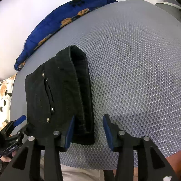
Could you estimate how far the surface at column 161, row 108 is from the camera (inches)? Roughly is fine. 4 in
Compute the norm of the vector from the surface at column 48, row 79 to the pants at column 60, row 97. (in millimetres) 55 mm
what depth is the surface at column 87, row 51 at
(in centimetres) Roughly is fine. 21 cm
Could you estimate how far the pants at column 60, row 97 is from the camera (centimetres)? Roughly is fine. 15 cm
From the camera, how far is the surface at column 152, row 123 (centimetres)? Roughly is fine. 10 cm
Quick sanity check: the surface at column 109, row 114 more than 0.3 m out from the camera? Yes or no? no
